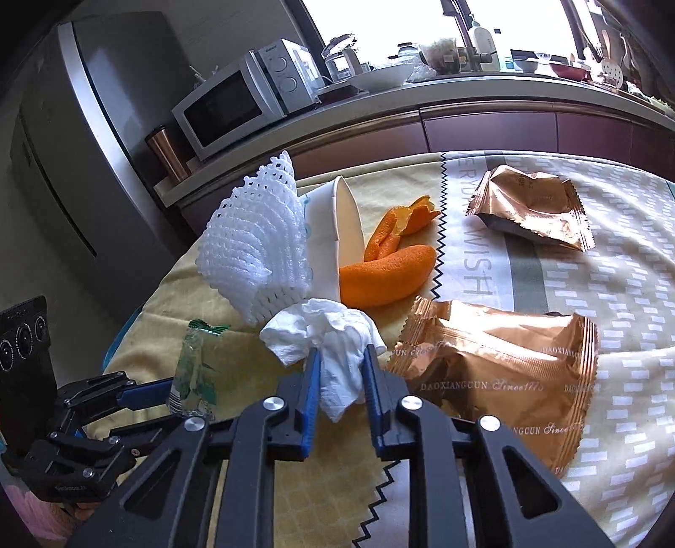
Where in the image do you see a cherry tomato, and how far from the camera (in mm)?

I'd need a view that shows the cherry tomato, and this one doesn't.

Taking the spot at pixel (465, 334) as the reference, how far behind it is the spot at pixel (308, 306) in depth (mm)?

28 mm

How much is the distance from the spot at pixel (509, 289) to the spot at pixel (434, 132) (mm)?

460 mm

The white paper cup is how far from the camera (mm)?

153 mm

